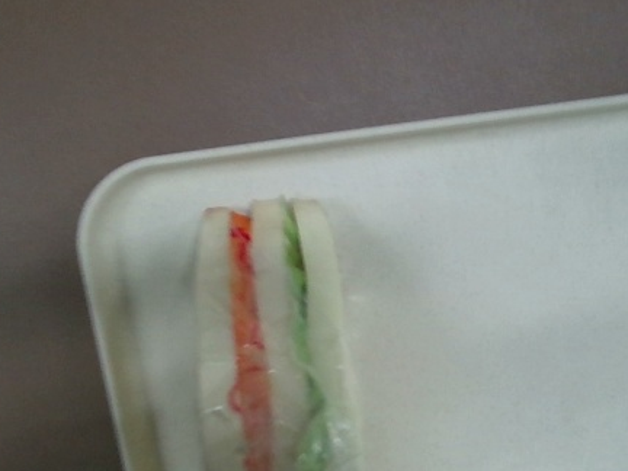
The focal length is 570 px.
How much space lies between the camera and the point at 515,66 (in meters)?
0.234

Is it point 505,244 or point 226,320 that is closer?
point 226,320

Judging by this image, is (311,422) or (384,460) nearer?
(311,422)

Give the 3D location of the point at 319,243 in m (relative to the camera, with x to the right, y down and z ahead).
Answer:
(0.002, 0.003, 0.164)

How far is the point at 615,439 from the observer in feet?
0.796

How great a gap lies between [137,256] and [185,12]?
3.94 inches

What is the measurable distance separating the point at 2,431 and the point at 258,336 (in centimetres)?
15.8

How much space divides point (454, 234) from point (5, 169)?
187mm

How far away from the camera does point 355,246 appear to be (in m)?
0.237

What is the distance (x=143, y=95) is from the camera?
0.766 feet

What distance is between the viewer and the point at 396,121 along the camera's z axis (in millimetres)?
235

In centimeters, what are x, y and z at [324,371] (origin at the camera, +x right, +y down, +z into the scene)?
(0.3, 3.7, 15.0)

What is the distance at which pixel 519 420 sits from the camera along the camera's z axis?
0.793 feet

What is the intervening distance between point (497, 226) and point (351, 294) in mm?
68

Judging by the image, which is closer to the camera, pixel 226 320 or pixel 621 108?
pixel 226 320

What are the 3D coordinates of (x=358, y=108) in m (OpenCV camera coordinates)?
(0.018, -0.052, 0.234)

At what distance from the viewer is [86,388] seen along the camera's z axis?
239 mm

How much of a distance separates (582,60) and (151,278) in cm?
20.0

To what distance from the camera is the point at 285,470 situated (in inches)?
5.69

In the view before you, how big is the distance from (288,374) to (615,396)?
17.2 cm

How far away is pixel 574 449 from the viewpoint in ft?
0.796
